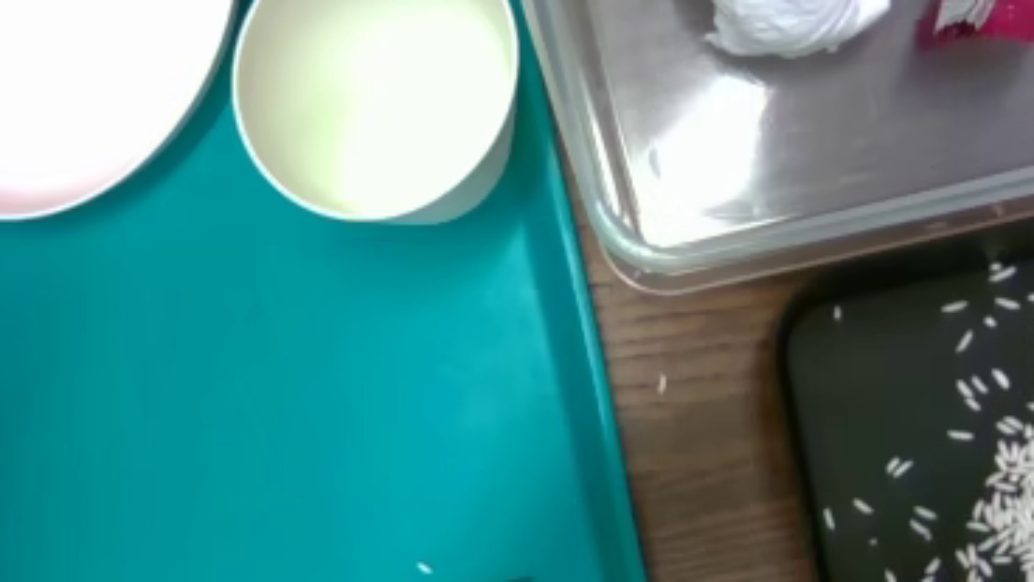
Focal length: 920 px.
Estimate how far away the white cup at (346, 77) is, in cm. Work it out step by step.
Physical span ~ 7.5 cm
Edge pixels: (234, 77), (515, 77)
Apparent span = 515 - 234 = 281 px
Depth = focal length * physical span / apparent span = 920 * 7.5 / 281 = 24.6 cm
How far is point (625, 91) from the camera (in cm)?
29.8
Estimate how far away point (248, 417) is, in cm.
34.6
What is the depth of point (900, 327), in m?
0.28
